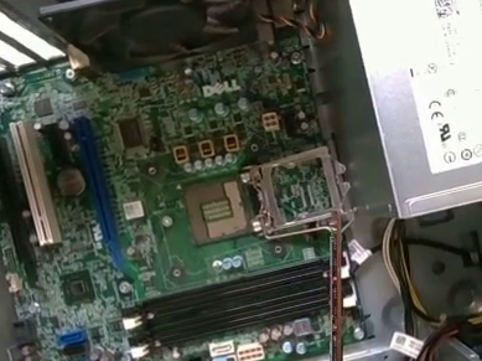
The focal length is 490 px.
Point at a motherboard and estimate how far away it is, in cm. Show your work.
Position in the image: (161, 196)
Edge pixels: (2, 251), (345, 184)
Span in pixels = √((345 - 2)² + (251 - 184)²) = 349 px
True span ≈ 25.2 cm
Distance = focal length × true span / span in pixels = 490 × 25.2 / 349 = 35.4 cm
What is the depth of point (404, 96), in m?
0.212
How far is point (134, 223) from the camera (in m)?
0.353
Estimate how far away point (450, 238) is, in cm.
37.1
